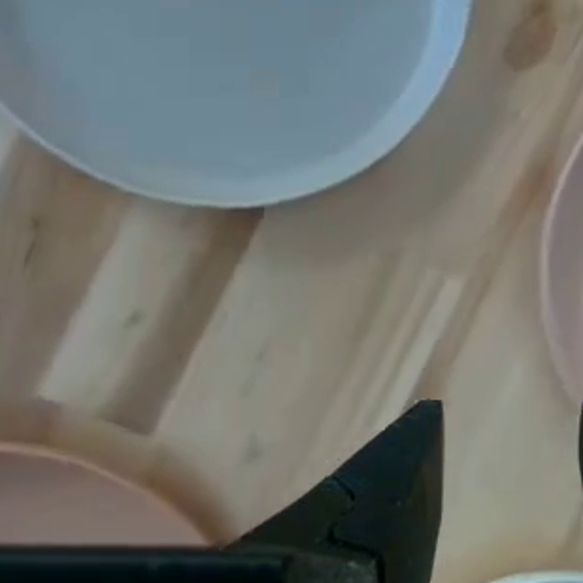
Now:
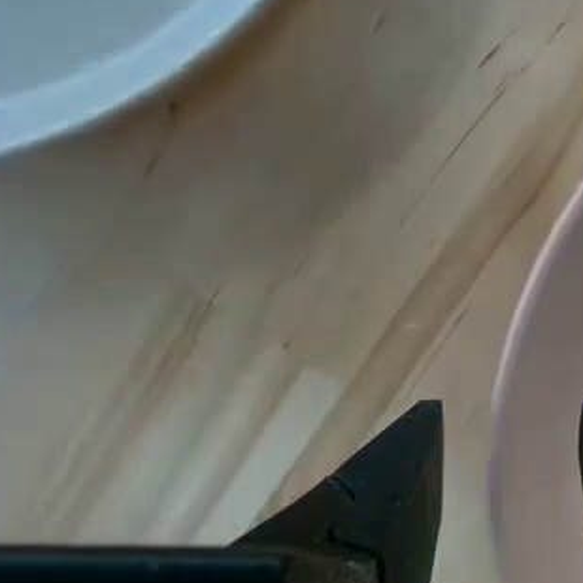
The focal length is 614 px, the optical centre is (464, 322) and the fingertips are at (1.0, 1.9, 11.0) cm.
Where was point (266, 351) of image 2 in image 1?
[428, 271]
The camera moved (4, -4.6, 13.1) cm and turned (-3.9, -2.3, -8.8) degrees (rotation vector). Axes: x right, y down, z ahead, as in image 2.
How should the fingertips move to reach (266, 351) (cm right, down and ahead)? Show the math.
Match in image 1: (428, 271)
Lens distortion: small
Without the rotation = (428, 271) rotated by (3.9, 2.3, 8.8) degrees = (464, 226)
Shift in x = 464 − 266 = 198 px
Pixels from centre = 464 − 464 = 0 px
Depth = (focal length × move right − pixels from centre × move ahead) ÷ shift = (614 × 4 − 0 × 13.1) ÷ 198 = (2456 − 0) ÷ 198 = 2456 ÷ 198 = 12.4 cm
Right of the camera = (x − centre x) × depth ÷ focal length = (266 − 464) × 12.4 ÷ 614 = -4.0 cm
Down from the camera = (y − centre y) × depth ÷ focal length = (351 − 322) × 12.4 ÷ 614 = 0.6 cm
Offset = (right, down, depth) − fingertips = (-4.0, 0.6, 12.4) − (1.0, 1.9, 11.0) = (-5.0, -1.3, 1.4) cm
Between the fingers? no
